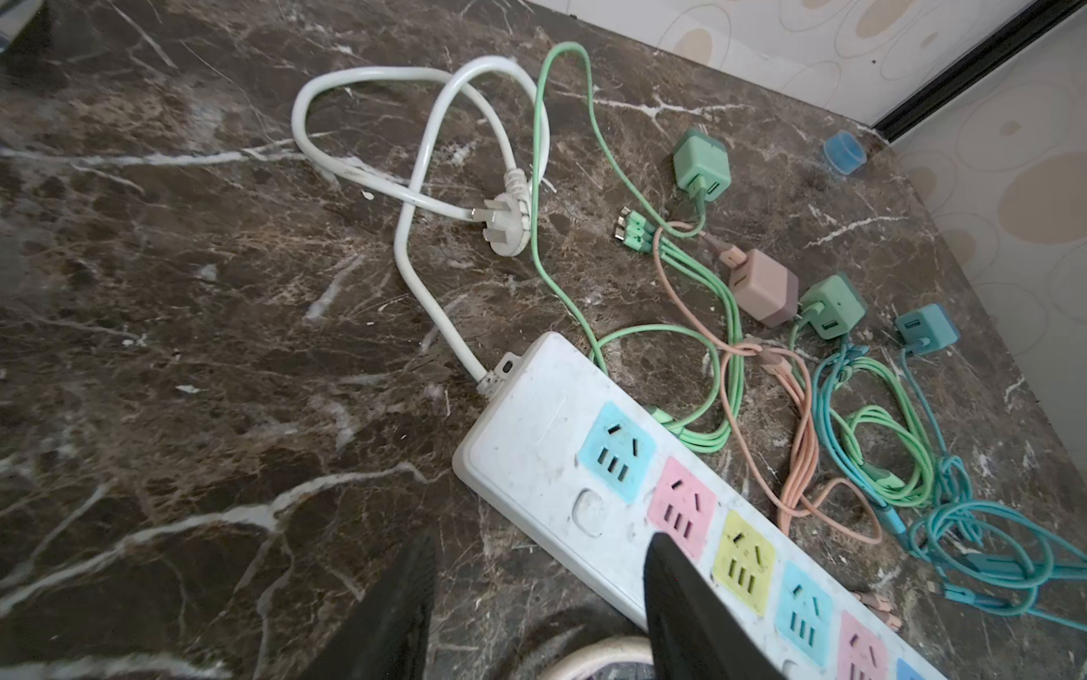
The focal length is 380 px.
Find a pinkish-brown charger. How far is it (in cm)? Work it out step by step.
Location: (766, 285)
Endpoints: (740, 308), (773, 259)
Size in pixels = sqrt((773 - 740)^2 + (308 - 259)^2) = 59 px
Real size: about 4.4 cm
Depth = focal length * real size / size in pixels = 380 * 4.4 / 59 = 28.3 cm
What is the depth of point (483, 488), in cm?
15.9
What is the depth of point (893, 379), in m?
0.34
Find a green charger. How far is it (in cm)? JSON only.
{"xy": [700, 160], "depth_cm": 30.9}
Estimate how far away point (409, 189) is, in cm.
19.8
